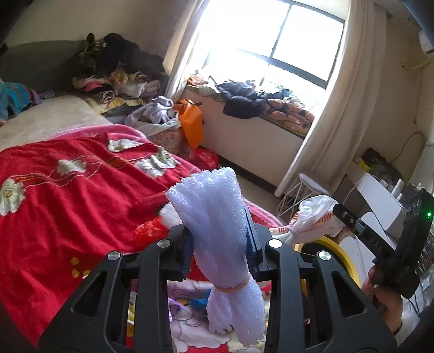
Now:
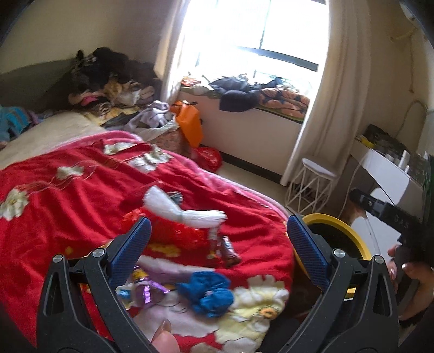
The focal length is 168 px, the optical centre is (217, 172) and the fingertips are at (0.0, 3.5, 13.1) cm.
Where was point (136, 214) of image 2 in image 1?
[150, 228]
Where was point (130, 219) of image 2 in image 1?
[145, 234]
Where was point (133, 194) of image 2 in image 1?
[142, 203]
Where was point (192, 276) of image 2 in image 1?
[206, 293]
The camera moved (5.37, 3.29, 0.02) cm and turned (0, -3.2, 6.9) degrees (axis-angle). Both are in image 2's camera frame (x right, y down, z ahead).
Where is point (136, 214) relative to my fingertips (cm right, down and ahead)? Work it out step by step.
Same point in image 1: (150, 228)
Lens distortion: too large to triangulate
Depth: about 25.5 cm
Right of the camera: about -13.8 cm
Down from the camera: about 7.1 cm
Offset = (right, down, depth) - fingertips = (-13.8, 7.1, 25.5) - (0.0, 3.5, 13.1) = (-13.8, 3.6, 12.4) cm
Would closing now pinch that exact spot? no
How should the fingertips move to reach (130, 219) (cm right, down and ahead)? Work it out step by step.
Same point in image 1: (145, 234)
Lens distortion: too large to triangulate
Depth: about 24.5 cm
Right of the camera: about -14.4 cm
Down from the camera: about 7.8 cm
Offset = (right, down, depth) - fingertips = (-14.4, 7.8, 24.5) - (0.0, 3.5, 13.1) = (-14.4, 4.3, 11.4) cm
Would closing now pinch that exact spot? no
